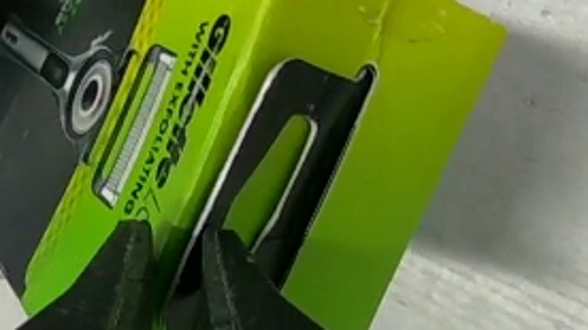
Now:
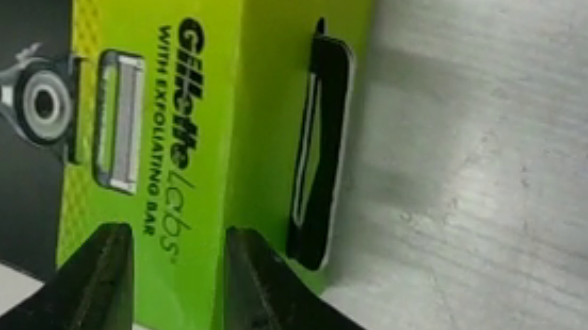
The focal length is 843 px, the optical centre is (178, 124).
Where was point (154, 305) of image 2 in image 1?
out of view
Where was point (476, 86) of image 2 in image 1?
out of view
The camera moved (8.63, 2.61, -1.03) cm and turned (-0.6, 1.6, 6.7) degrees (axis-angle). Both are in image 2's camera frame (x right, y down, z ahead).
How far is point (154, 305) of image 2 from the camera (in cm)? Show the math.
Same point in image 1: out of view, so can't triangulate
Depth ≈ 20.2 cm
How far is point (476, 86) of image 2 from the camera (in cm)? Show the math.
Same point in image 1: out of view, so can't triangulate
Depth ≈ 20.1 cm
